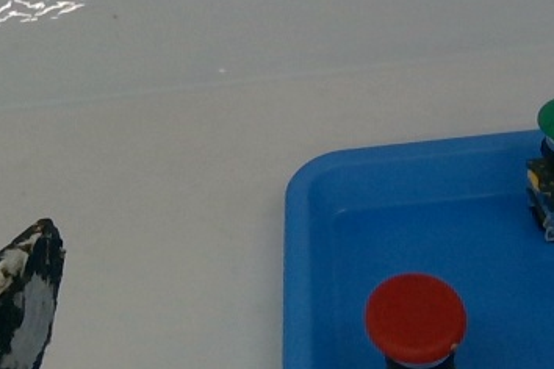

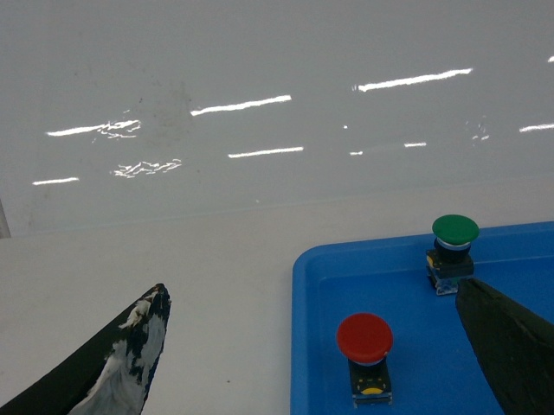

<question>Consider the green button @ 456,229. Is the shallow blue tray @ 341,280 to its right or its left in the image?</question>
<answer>left</answer>
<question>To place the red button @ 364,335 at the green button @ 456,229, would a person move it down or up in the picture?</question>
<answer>up</answer>
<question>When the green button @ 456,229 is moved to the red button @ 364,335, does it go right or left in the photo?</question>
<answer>left</answer>
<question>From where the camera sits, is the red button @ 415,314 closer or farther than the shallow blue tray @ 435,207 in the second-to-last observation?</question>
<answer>closer</answer>
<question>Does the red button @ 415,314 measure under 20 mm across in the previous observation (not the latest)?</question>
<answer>nope</answer>
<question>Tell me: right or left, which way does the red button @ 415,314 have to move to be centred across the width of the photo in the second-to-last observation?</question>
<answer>left</answer>
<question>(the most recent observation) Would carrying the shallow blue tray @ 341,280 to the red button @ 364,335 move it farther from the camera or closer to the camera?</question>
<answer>closer</answer>
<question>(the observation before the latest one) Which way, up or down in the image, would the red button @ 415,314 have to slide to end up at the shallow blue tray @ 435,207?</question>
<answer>up</answer>
